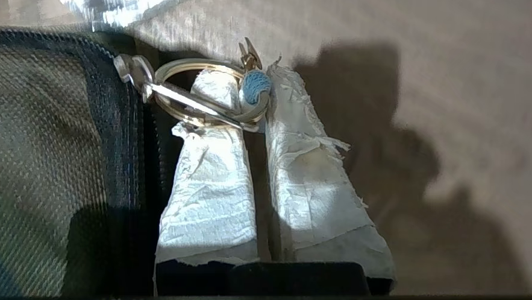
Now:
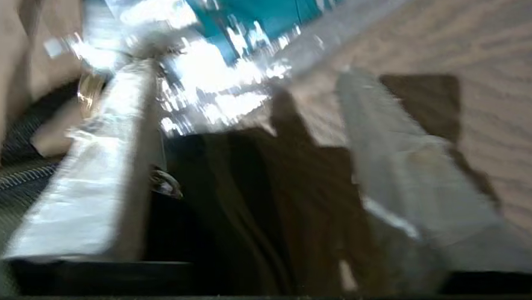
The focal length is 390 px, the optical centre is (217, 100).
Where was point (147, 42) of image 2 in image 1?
out of view
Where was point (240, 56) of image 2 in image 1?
out of view
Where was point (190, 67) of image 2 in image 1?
out of view
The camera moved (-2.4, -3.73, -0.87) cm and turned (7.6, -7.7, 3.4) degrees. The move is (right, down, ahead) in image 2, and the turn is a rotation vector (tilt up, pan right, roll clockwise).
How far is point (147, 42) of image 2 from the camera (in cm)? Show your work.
Match in image 1: out of view, so can't triangulate
Estimated depth: about 28.2 cm
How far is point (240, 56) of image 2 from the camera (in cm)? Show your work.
Match in image 1: out of view, so can't triangulate
Estimated depth: about 27.8 cm
